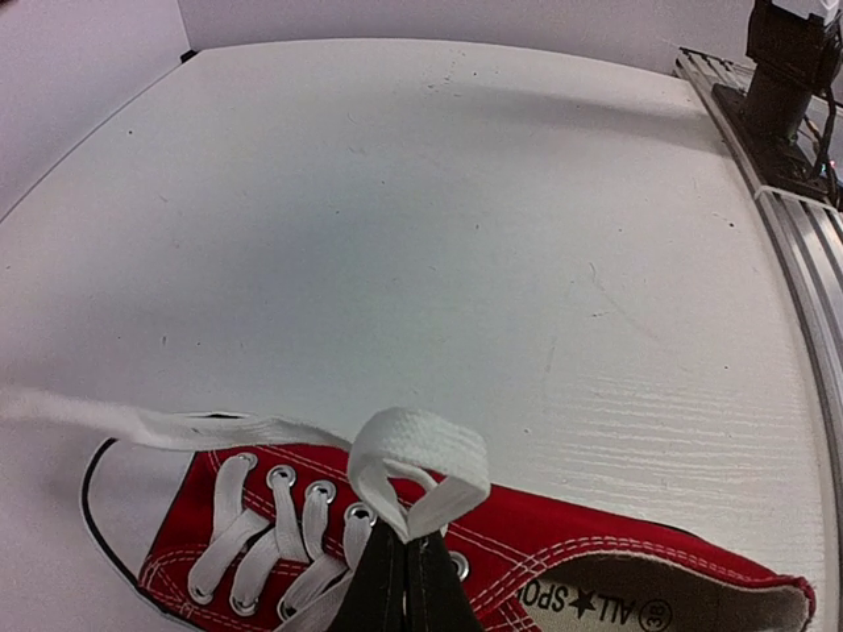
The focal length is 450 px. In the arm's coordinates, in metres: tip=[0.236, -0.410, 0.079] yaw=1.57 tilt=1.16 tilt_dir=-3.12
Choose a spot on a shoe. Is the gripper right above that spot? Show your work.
Shoe: pixel (239, 532)
Spot straight below the gripper: (421, 574)
Gap right in the image ~ -0.056 m
Gap up in the image ~ 0.004 m
Image right, in the arm's axes = (cos(yaw), sin(yaw)) = (cos(1.57), sin(1.57)) = (0.001, 1.000)
Image up, in the arm's axes = (-sin(yaw), cos(yaw)) = (-1.000, 0.001)
Move = gap right * image right + gap up * image up = -0.056 * (0.001, 1.000) + 0.004 * (-1.000, 0.001) = (-0.004, -0.056) m
Goal = tip + move = (0.236, -0.410) + (-0.004, -0.056) = (0.232, -0.466) m
Length of the move = sqrt((-0.004)**2 + (-0.056)**2) = 0.056 m
Lined up (within 0.02 m)? 0.056 >= 0.02, so no
